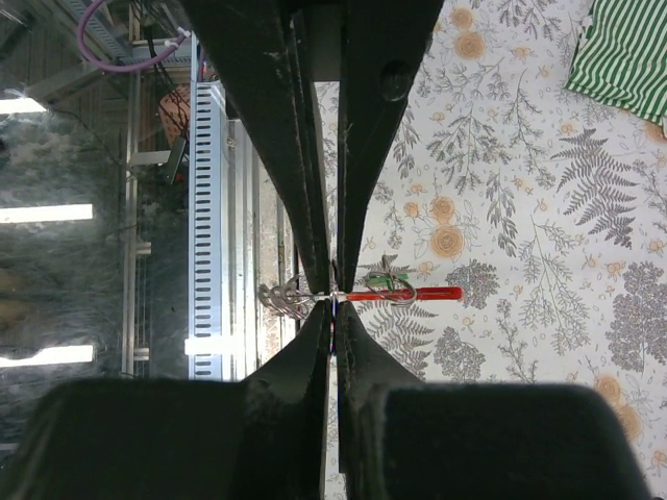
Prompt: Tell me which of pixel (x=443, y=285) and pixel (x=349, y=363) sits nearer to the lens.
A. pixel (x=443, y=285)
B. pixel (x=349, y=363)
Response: B. pixel (x=349, y=363)

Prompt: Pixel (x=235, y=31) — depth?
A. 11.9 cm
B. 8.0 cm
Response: B. 8.0 cm

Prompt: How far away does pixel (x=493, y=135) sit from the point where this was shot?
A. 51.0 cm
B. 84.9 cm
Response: A. 51.0 cm

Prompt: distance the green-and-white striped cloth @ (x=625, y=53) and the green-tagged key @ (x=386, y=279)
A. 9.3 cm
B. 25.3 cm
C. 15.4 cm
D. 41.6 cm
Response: D. 41.6 cm

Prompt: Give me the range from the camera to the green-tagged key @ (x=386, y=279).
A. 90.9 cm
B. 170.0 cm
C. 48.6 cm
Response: C. 48.6 cm

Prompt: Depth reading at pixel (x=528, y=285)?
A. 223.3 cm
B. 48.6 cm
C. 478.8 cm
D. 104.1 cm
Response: B. 48.6 cm

